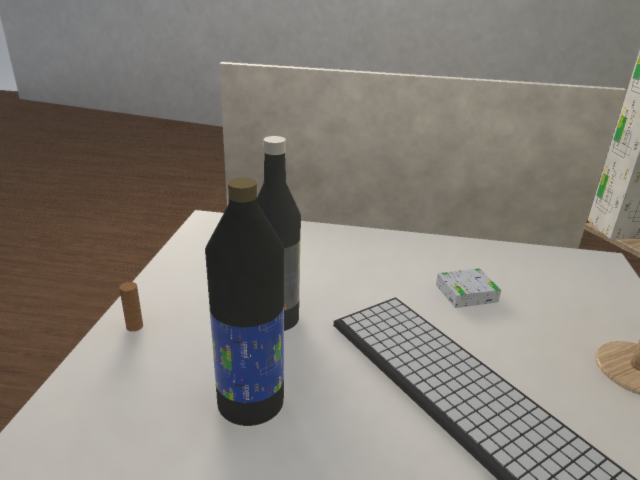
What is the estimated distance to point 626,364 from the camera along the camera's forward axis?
0.779 metres

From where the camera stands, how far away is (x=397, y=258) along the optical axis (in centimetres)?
104.8

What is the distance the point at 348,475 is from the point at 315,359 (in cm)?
20.0

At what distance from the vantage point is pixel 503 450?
0.626 metres

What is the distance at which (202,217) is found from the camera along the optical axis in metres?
1.179

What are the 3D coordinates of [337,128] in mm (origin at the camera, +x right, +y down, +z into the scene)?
(44, -282, 1332)

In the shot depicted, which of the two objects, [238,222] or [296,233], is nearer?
[238,222]

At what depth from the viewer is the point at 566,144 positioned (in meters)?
1.262

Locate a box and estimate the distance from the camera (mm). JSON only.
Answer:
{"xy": [468, 288], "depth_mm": 911}

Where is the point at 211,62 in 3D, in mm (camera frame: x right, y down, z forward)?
(-953, -1560, 4631)

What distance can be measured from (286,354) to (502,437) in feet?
1.035

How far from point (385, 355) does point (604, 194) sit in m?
0.363

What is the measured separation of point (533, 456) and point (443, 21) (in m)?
3.826

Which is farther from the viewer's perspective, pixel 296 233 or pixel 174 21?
pixel 174 21

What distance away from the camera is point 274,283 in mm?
583

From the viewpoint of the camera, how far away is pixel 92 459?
0.612 metres

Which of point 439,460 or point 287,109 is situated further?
point 287,109

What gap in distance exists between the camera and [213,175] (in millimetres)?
3807

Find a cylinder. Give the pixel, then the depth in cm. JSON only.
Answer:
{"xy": [131, 306], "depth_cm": 79.7}
